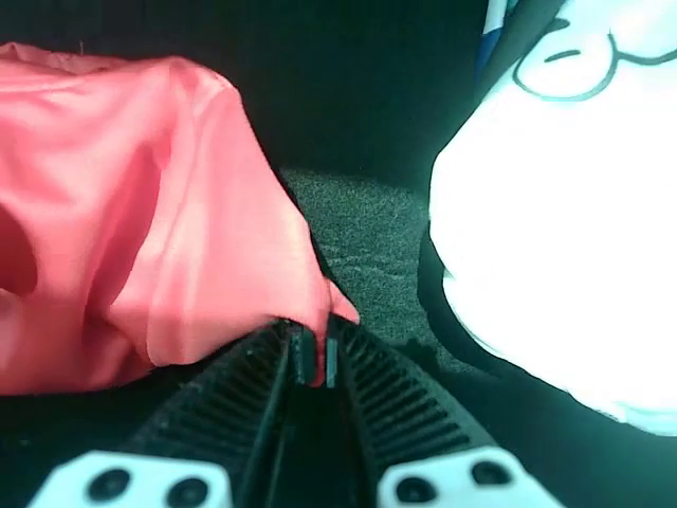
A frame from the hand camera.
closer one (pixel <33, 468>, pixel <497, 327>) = Pixel <497, 327>.
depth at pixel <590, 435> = 25.1 centimetres.
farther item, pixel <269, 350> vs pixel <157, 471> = Pixel <269, 350>.
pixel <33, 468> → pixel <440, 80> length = 29.4 centimetres.
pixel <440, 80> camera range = 21.3 centimetres.
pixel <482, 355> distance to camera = 24.5 centimetres.
